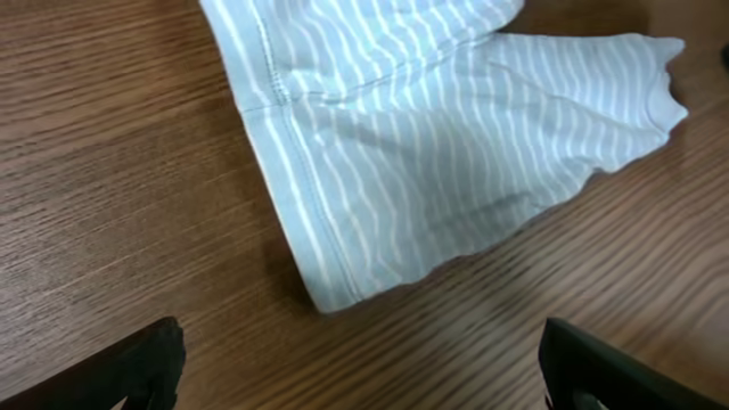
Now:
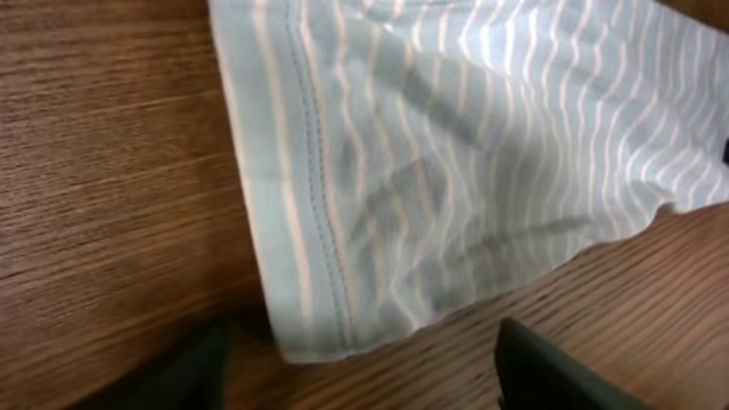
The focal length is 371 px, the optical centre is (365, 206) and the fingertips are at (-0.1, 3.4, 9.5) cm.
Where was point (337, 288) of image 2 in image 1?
[340, 260]
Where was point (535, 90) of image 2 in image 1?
[454, 115]
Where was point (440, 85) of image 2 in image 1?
[379, 129]
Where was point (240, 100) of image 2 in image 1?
[266, 164]
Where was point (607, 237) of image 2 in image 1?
[546, 203]
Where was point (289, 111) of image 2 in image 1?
[292, 164]
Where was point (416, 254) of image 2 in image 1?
[390, 234]
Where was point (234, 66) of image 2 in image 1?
[259, 147]
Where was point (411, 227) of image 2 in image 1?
[381, 217]
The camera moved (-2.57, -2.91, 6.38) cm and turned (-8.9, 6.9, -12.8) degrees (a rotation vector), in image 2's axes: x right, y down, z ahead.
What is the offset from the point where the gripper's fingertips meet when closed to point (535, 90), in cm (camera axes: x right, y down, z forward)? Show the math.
In image 1: (454, 115)
Lens distortion: small
Without the rotation = (454, 115) rotated by (8.9, -6.9, 12.8) degrees = (436, 73)
Shift in x = 436 − 535 = -99 px
Pixels from centre = 436 − 365 = 71 px
Depth = (focal length × move right − pixels from centre × move ahead) / shift = (371 × (-2.57) − 71 × 6.38) / (-99) = (-953.47 − 452.98) / (-99) = -1406.45 / (-99) = 14.2 cm
Right of the camera = (x − centre x) × depth / focal length = (535 − 365) × 14.2 / 371 = 6.5 cm
Down from the camera = (y − centre y) × depth / focal length = (90 − 206) × 14.2 / 371 = -4.4 cm
From the fingertips = (right, down, depth) − fingertips = (6.5, -4.4, 14.2) − (-0.1, 3.4, 9.5) = (6.6, -7.8, 4.7) cm
Between the fingers? no
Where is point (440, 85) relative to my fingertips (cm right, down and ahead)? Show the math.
In image 1: (379, 129)
Lens distortion: small
Without the rotation = (379, 129) rotated by (8.9, -6.9, 12.8) degrees = (358, 67)
Shift in x = 358 − 440 = -82 px
Pixels from centre = 358 − 365 = -7 px
Depth = (focal length × move right − pixels from centre × move ahead) / shift = (371 × (-2.57) − (-7) × 6.38) / (-82) = (-953.47 − (-44.66)) / (-82) = -908.81 / (-82) = 11.1 cm
Right of the camera = (x − centre x) × depth / focal length = (440 − 365) × 11.1 / 371 = 2.2 cm
Down from the camera = (y − centre y) × depth / focal length = (85 − 206) × 11.1 / 371 = -3.6 cm
From the fingertips = (right, down, depth) − fingertips = (2.2, -3.6, 11.1) − (-0.1, 3.4, 9.5) = (2.3, -7.0, 1.6) cm
Between the fingers? no
